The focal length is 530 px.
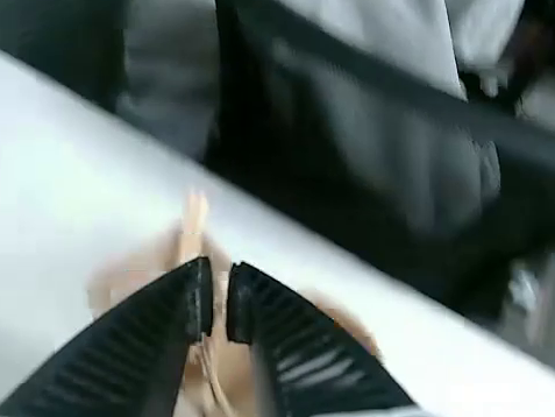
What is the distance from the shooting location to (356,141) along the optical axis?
55.0 cm

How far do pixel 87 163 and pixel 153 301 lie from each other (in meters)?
0.430

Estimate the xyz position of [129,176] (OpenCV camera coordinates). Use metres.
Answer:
(-0.145, -0.031, 0.508)

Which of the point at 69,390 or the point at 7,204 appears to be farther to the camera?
the point at 7,204

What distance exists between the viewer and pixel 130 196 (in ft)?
1.622

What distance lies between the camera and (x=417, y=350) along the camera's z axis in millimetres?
452

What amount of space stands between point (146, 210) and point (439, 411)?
0.973ft

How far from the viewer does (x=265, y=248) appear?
48.4cm

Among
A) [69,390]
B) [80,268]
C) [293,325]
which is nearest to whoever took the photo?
[69,390]

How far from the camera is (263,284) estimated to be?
12.3cm

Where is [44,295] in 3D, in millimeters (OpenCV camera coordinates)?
(-187, 70, 415)

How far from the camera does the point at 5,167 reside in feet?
1.578

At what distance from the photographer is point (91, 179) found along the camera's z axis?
1.627ft

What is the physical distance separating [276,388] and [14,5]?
75.2 centimetres

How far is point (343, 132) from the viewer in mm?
548

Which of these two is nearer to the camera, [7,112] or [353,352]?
[353,352]

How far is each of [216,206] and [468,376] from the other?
0.846 ft

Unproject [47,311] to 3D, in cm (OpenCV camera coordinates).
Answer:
(-18.1, 8.1, 40.6)

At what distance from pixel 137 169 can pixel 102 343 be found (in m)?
0.434

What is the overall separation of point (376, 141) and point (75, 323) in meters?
0.332

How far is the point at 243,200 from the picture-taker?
515 mm

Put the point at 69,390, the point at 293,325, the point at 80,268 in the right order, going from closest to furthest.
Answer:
the point at 69,390 → the point at 293,325 → the point at 80,268
